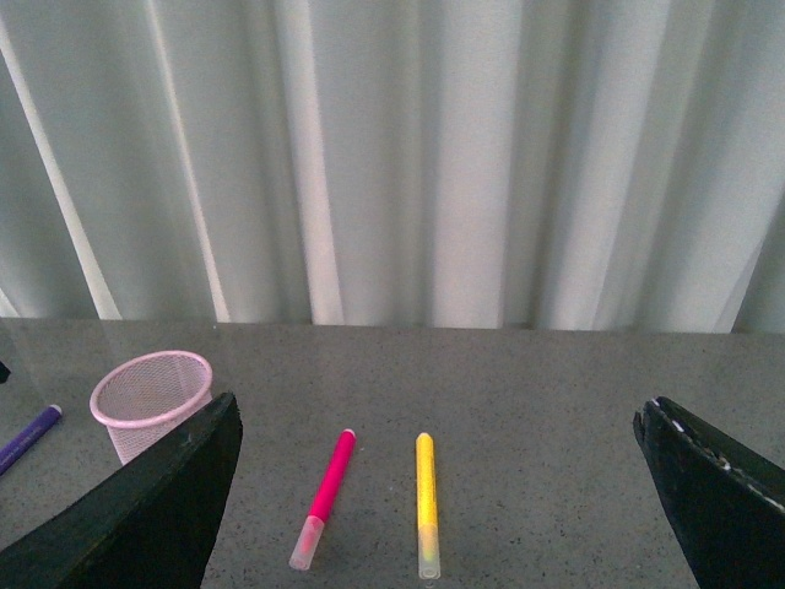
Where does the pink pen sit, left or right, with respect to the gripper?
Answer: left
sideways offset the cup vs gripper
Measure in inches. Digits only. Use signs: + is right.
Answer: -9.1
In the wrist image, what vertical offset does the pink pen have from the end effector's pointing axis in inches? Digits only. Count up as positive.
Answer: -10.7
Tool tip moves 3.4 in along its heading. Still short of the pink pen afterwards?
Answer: yes
